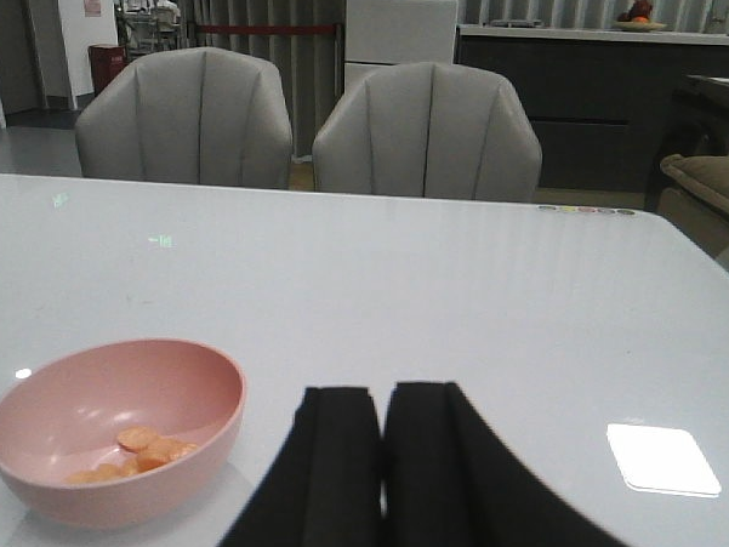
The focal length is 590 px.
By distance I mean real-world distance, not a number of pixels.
As the crow flies, the spot at pixel [557, 482] to the spot at pixel [91, 443] is 0.287 m.
Of the two, the spot at pixel [472, 83] and the spot at pixel [557, 482], the one nearest the camera is the spot at pixel [557, 482].
The spot at pixel [624, 511] lies at roughly 0.345 m from the camera.
The spot at pixel [679, 244] appears at a camera distance of 0.737 m.
The camera sees the spot at pixel [290, 332] at a depth of 0.525 m.
Seen from the camera, the spot at pixel [91, 443] lies at a depth of 0.374 m.
distance from the spot at pixel [624, 511] to the spot at pixel [679, 244] is roughly 0.492 m
